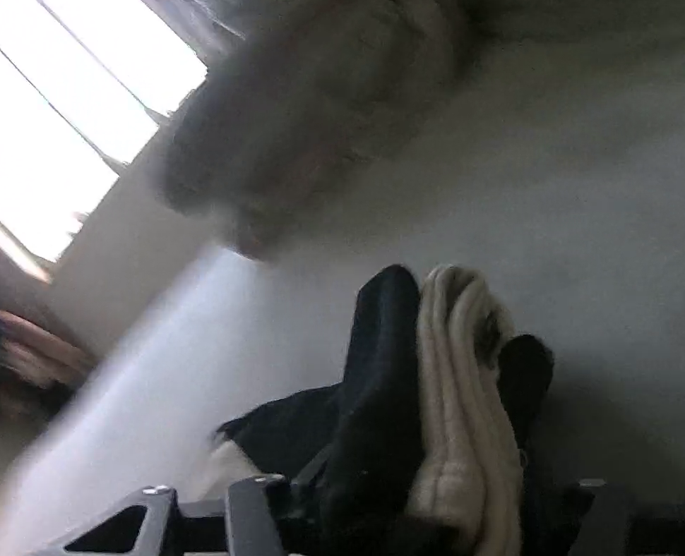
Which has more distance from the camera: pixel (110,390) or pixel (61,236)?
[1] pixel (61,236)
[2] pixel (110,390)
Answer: 1
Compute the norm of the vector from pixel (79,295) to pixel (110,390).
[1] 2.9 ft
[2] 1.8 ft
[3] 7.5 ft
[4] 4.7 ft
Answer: 4
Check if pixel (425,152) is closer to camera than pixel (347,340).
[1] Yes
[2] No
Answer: 2
